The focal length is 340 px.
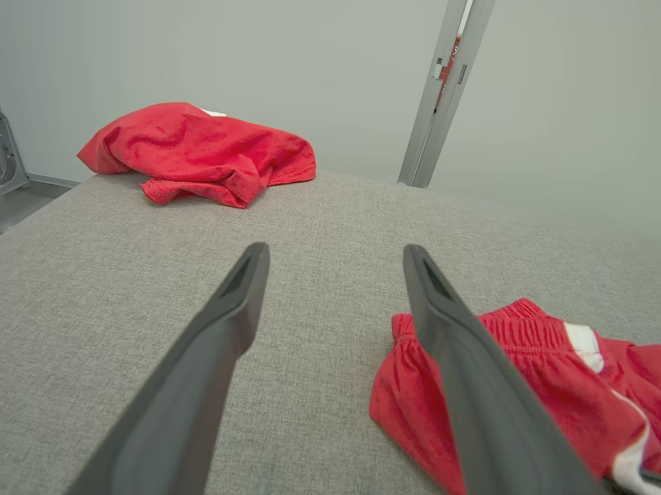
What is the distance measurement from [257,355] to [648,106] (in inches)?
34.08

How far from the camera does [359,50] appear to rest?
634 millimetres

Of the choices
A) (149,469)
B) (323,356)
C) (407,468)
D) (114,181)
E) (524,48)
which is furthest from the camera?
(524,48)

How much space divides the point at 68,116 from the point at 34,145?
0.487 ft

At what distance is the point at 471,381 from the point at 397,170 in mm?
738

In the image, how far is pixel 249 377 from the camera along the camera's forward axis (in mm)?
197

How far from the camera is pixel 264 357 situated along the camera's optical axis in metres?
0.21

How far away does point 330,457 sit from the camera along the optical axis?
0.17m

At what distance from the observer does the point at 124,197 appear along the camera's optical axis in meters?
0.33

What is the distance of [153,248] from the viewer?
271 millimetres

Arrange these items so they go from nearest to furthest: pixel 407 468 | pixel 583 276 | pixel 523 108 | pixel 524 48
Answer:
1. pixel 407 468
2. pixel 583 276
3. pixel 524 48
4. pixel 523 108

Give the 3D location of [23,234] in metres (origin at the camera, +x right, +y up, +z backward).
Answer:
(-0.266, 0.011, -0.281)

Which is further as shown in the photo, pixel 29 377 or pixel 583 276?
pixel 583 276

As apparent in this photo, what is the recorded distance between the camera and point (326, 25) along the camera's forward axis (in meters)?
0.61

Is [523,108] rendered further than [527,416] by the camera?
Yes

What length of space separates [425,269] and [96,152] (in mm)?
411

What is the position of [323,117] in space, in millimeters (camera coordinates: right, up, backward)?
(-13, 279, -710)

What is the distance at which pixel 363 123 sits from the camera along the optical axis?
710mm

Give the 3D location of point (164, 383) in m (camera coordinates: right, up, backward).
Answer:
(-0.030, -0.025, -0.062)

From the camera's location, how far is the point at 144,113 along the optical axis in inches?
13.92

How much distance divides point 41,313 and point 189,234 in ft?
0.38

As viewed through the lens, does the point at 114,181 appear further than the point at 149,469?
Yes

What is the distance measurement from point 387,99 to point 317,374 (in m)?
0.62
